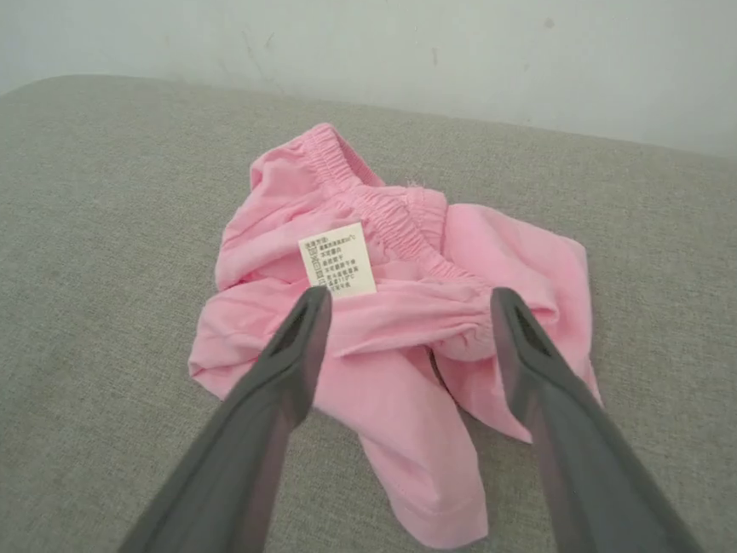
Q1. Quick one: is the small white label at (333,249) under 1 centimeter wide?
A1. No

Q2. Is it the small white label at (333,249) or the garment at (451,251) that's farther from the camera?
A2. The garment

